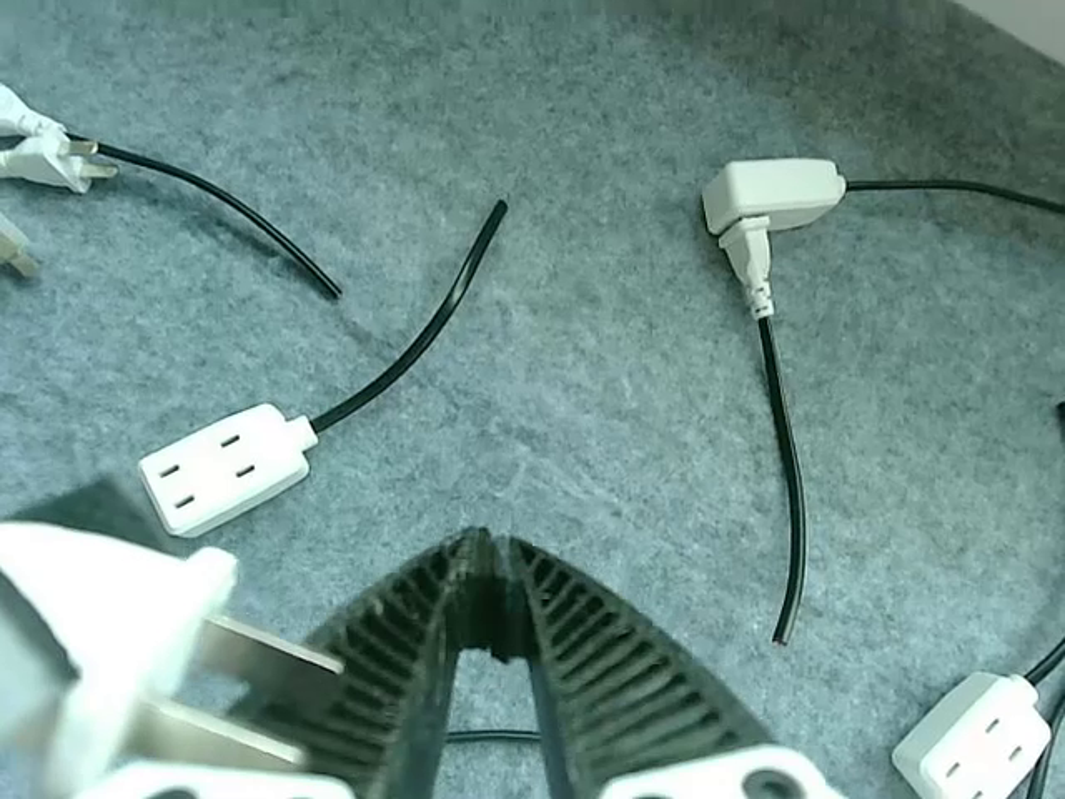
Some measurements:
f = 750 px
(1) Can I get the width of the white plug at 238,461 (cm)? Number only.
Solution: 3.1
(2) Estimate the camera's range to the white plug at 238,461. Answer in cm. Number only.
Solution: 25.9
